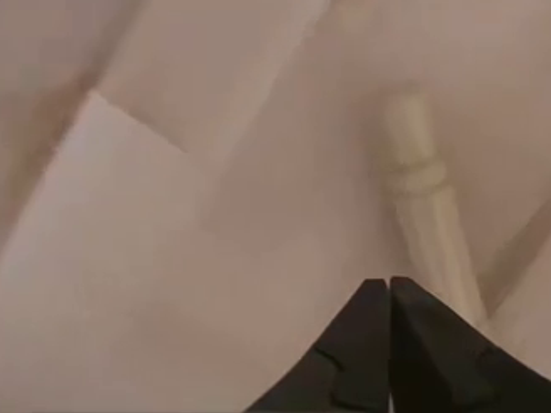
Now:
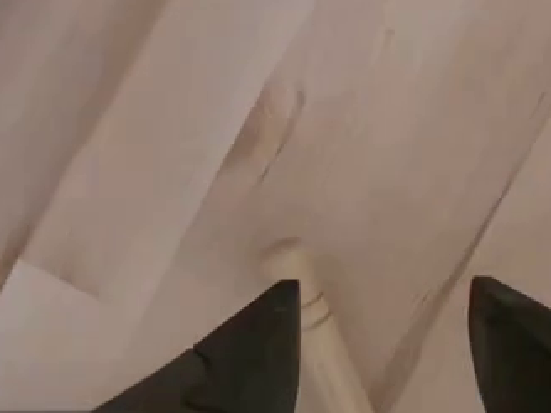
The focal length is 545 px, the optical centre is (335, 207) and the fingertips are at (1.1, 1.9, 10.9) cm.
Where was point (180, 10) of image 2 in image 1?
out of view
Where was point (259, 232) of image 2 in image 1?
[369, 75]
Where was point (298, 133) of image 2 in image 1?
out of view
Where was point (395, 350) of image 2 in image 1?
[510, 242]
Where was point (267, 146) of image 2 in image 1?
out of view
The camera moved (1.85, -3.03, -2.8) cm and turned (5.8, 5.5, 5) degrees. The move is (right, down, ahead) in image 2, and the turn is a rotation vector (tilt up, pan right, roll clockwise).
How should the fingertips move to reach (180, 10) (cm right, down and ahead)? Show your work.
Match in image 1: out of view, so can't triangulate
Depth ≈ 18.2 cm
Right of the camera = (x - centre x) × depth / focal length = (180 - 335) × 18.2 / 545 = -5.2 cm
Down from the camera = (y - centre y) × depth / focal length = (10 - 207) × 18.2 / 545 = -6.6 cm
From the fingertips = (right, down, depth) - fingertips = (-5.2, -6.6, 18.2) - (1.1, 1.9, 10.9) = (-6.3, -8.5, 7.3) cm
If I closed now, would that point be between the fingertips? no
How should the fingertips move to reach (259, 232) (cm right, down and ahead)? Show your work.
Match in image 1: (369, 75)
Lens distortion: small
Without the rotation = (369, 75) rotated by (-5.8, -5.5, -5) degrees = (307, 132)
Parallax in y = 132 - 232 = -100 px
Pixels from centre = 132 - 207 = -75 px
Depth = (focal length × move down - pixels from centre × move ahead) / parallax = (545 × (-3.03) - (-75) × (-2.8)) / (-100) = (-1651.35 - 210) / (-100) = -1861.35 / (-100) = 18.6 cm
Right of the camera = (x - centre x) × depth / focal length = (259 - 335) × 18.6 / 545 = -2.6 cm
Down from the camera = (y - centre y) × depth / focal length = (232 - 207) × 18.6 / 545 = 0.9 cm
From the fingertips = (right, down, depth) - fingertips = (-2.6, 0.9, 18.6) - (1.1, 1.9, 10.9) = (-3.7, -1.0, 7.7) cm
If I closed now, would that point be between the fingertips? no
